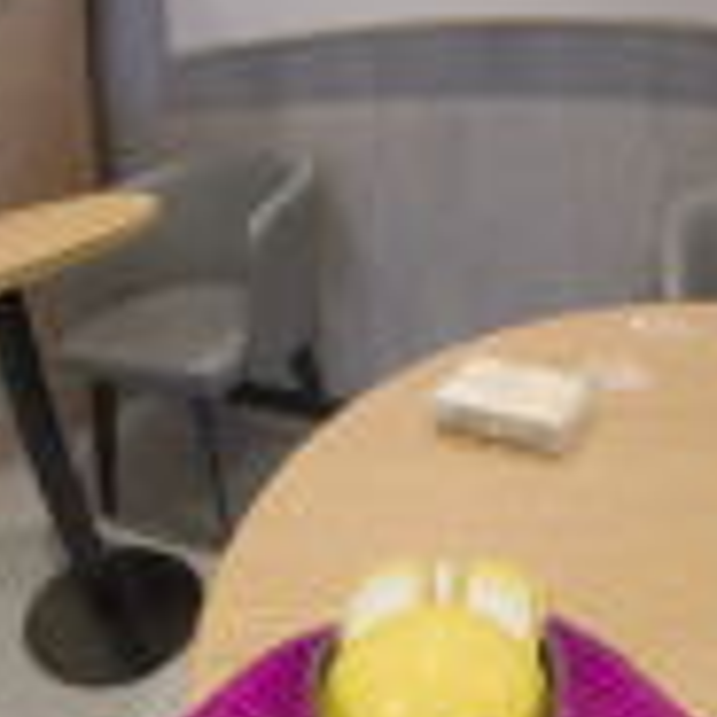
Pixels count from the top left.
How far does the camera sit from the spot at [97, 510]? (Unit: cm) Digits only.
174.1
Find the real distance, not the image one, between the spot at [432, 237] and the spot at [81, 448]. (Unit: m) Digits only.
1.277
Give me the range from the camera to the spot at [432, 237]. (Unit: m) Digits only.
1.581
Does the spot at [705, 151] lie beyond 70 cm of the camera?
Yes.
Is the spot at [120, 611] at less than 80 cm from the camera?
No.
